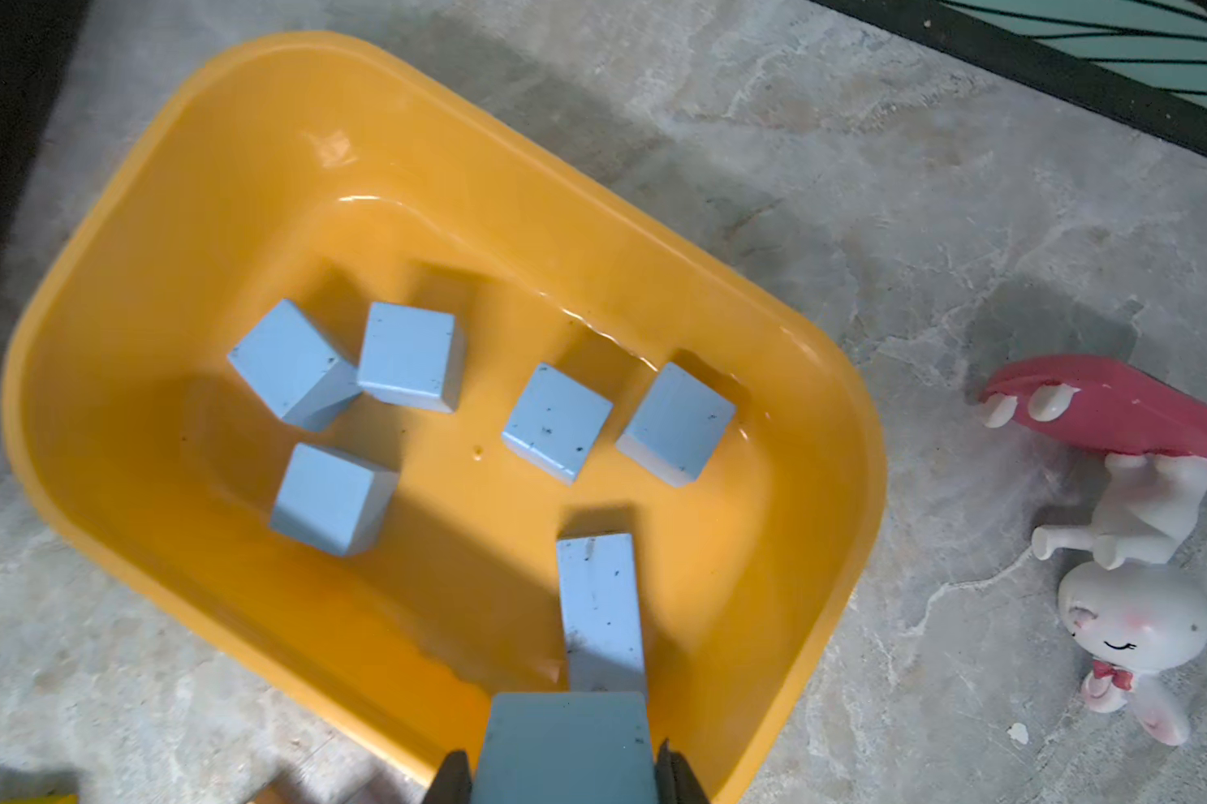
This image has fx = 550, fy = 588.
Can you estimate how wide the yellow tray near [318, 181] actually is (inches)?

about 6.4 inches

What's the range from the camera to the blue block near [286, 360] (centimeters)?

about 18.8 centimeters

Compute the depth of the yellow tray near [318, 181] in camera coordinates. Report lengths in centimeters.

about 21.6 centimeters

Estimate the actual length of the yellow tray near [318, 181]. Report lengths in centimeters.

about 24.5 centimeters

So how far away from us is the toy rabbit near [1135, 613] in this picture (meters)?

about 0.187 meters

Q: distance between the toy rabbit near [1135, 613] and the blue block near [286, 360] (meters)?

about 0.303 meters

